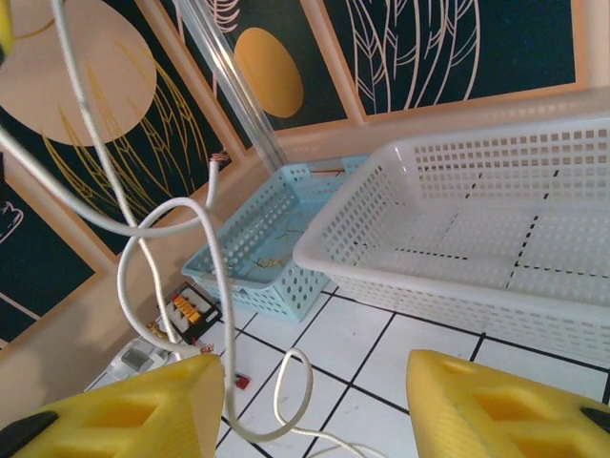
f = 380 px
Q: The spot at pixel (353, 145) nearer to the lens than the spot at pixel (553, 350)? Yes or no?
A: no
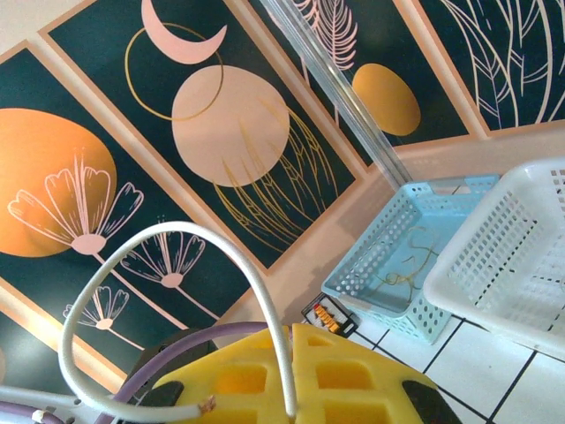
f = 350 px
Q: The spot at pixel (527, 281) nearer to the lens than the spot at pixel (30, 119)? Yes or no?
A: yes
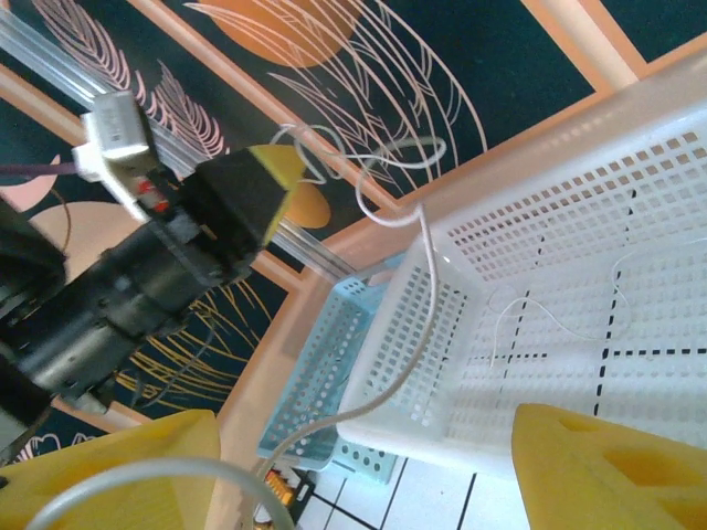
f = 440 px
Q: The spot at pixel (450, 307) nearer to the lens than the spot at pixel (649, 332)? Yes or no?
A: no
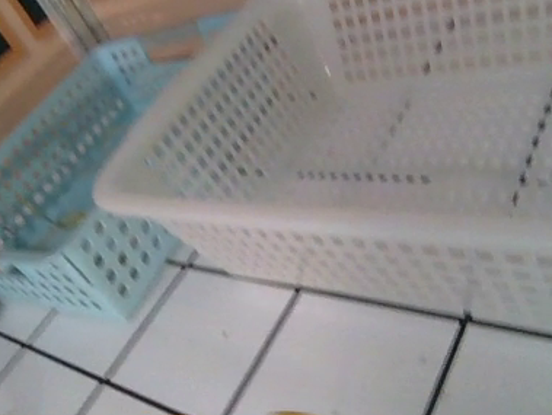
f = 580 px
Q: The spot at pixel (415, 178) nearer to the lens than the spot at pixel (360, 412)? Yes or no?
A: no
